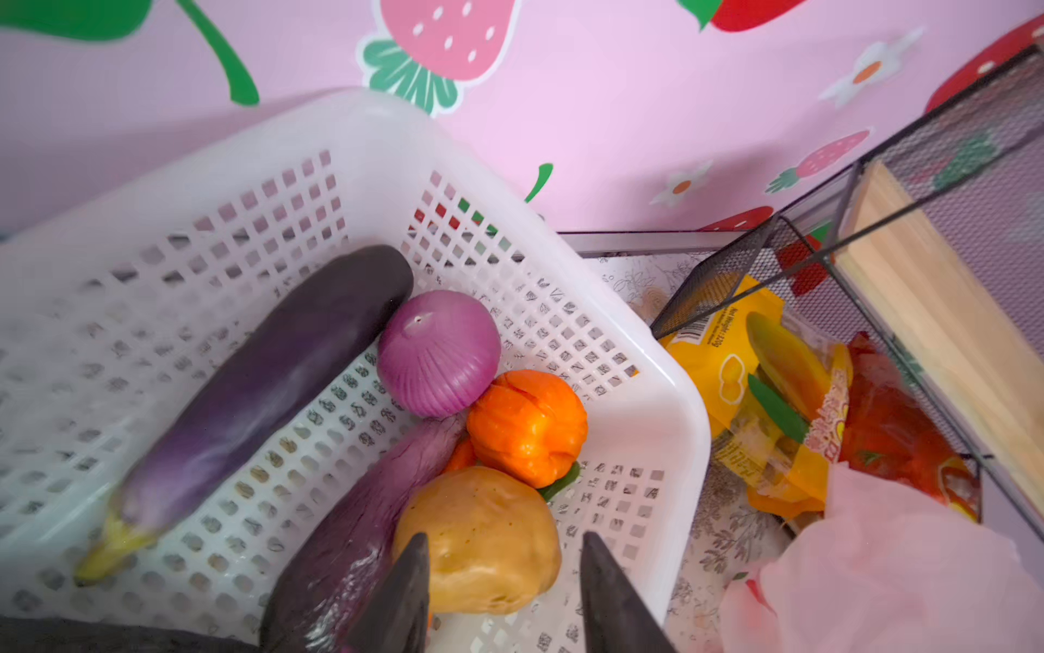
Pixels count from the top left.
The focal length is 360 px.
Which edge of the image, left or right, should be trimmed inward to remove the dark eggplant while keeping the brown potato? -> left
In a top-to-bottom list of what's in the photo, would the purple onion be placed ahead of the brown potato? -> yes
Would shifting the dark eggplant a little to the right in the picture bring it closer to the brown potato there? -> yes
